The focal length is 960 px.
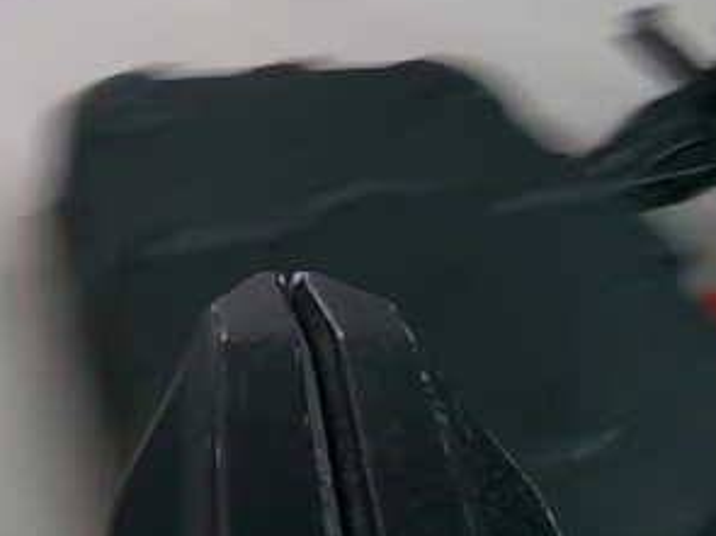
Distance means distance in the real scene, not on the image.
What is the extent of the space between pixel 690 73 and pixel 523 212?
0.12 meters

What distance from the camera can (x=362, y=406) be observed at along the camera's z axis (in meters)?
0.07

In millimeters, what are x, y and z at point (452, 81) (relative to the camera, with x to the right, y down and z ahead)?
(25, -52, 273)

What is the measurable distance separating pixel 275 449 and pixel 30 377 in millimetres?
163

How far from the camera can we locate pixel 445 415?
7.1 centimetres

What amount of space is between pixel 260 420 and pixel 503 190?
0.583 feet

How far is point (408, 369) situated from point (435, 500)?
12mm

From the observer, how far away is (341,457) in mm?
67

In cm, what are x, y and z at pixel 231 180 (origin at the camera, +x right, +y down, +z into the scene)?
(-2.9, -2.0, 22.0)

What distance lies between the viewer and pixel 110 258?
7.59 inches

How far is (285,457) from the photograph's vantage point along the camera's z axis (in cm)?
6.5

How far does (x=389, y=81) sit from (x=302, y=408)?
20.9 centimetres

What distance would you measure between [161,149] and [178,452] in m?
0.17

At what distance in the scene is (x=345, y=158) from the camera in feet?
0.77

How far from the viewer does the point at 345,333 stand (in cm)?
7.7

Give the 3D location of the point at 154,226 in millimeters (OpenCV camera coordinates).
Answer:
(-44, -9, 201)

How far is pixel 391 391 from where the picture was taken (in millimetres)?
71

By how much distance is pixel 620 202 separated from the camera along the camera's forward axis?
0.806 ft
